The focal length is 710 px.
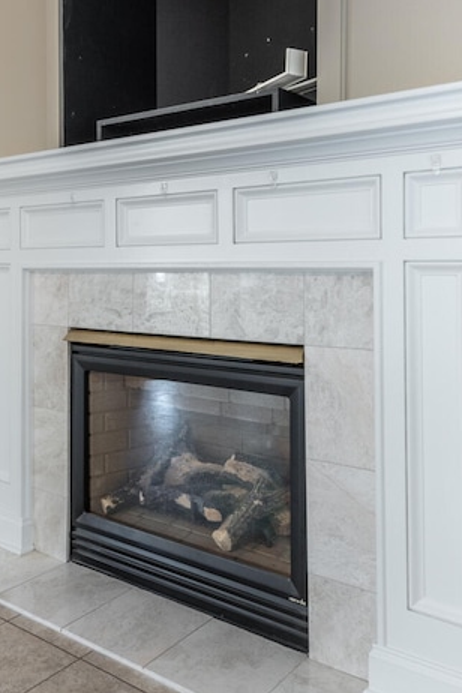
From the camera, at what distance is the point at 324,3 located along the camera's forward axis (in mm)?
1856

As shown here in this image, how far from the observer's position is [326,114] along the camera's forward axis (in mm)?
1691

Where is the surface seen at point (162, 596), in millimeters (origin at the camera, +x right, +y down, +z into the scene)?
(-225, 794, 2415)

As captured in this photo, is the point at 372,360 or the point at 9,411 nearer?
the point at 372,360

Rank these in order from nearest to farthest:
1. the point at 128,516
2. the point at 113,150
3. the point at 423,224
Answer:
the point at 423,224 → the point at 113,150 → the point at 128,516

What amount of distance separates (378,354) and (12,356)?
1.52 m

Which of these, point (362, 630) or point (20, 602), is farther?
point (20, 602)

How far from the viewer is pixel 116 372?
2.50 m

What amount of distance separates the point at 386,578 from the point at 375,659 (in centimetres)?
21

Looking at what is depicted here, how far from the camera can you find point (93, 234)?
7.90ft

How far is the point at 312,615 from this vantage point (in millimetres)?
2034

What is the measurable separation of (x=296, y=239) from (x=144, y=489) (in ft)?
3.72

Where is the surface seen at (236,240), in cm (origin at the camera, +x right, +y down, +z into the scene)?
(1, -31, 202)

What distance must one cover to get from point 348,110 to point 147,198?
2.59 ft

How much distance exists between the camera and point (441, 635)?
178 cm

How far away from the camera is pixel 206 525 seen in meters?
2.39

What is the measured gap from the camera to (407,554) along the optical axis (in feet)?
5.93

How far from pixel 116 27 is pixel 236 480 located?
1.70 metres

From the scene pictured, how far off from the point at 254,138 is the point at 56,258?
1.01m

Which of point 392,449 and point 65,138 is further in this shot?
point 65,138

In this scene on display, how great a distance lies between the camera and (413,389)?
5.78 feet

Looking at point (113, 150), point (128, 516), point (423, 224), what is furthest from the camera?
point (128, 516)

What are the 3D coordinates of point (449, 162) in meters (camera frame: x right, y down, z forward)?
(0.50, -0.43, 1.63)
